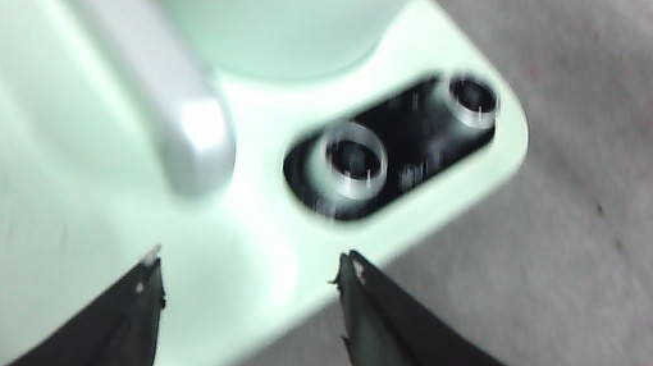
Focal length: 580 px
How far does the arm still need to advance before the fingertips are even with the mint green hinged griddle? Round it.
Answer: 7 centimetres
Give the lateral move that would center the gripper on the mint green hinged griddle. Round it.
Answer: 8 centimetres to the left
